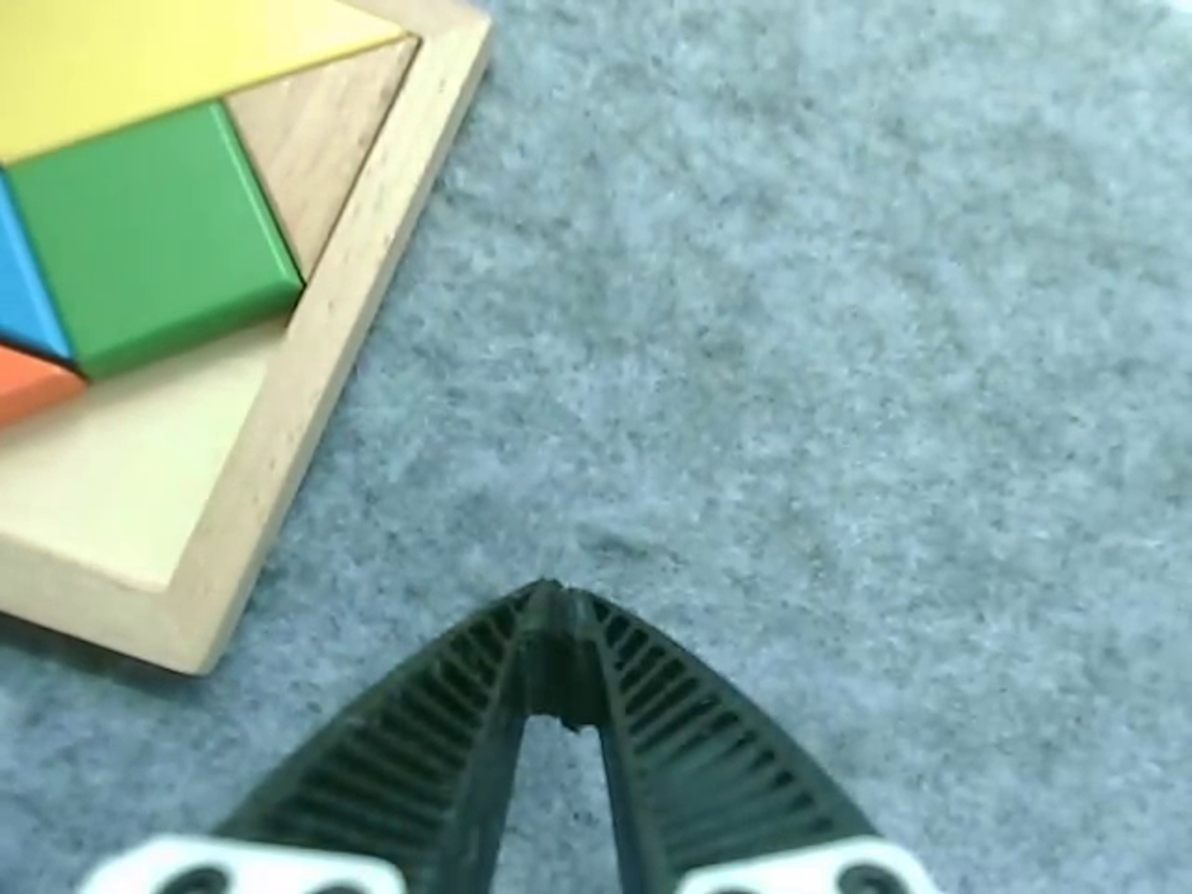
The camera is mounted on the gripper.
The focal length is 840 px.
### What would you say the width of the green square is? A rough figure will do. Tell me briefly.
35 mm, roughly.

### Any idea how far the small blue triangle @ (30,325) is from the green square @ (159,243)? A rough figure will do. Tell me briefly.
About 22 mm.

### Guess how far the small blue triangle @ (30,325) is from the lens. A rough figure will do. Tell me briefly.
127 mm.

